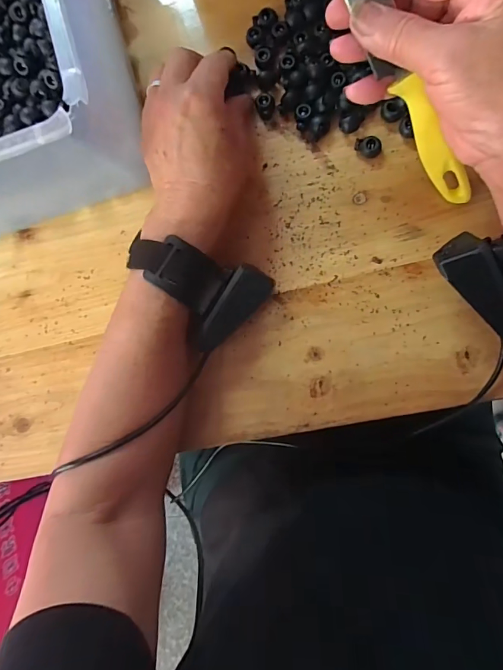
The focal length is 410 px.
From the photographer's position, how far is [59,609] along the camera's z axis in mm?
231

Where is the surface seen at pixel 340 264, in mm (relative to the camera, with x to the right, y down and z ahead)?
(68, -54, 300)

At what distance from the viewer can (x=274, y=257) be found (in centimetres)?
31.0

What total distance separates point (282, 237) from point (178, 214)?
0.283ft

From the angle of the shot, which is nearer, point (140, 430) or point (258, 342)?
point (140, 430)

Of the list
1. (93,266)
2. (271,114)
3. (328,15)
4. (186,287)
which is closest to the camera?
(328,15)

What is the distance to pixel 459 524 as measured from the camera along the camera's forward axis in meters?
0.33

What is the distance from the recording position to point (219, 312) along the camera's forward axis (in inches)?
11.32

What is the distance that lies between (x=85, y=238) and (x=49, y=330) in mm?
83

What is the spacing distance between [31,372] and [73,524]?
0.15 meters

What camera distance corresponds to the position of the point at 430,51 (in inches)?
6.65

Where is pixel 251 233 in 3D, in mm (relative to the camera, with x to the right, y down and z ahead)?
(1, -80, 311)

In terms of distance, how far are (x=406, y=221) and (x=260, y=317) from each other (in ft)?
0.43

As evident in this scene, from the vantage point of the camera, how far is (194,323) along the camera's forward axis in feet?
0.94

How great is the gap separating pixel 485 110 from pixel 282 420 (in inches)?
9.37

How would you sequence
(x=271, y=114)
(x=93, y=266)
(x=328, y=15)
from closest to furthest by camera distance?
1. (x=328, y=15)
2. (x=271, y=114)
3. (x=93, y=266)

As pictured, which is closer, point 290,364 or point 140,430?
point 140,430

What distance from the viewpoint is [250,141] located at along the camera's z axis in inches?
12.06

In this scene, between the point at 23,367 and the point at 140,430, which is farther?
the point at 23,367

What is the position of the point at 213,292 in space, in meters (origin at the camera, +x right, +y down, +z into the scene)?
(-0.026, -0.031, 0.284)

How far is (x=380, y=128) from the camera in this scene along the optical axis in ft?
0.94

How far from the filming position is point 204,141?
24.8cm

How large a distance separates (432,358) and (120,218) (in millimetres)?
270
